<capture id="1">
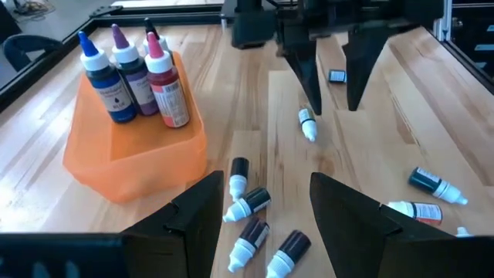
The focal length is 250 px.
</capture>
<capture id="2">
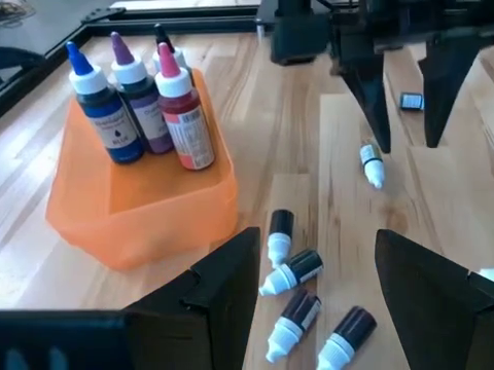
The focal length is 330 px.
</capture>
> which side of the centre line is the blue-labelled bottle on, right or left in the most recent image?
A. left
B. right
A.
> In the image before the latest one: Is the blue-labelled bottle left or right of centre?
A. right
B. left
B.
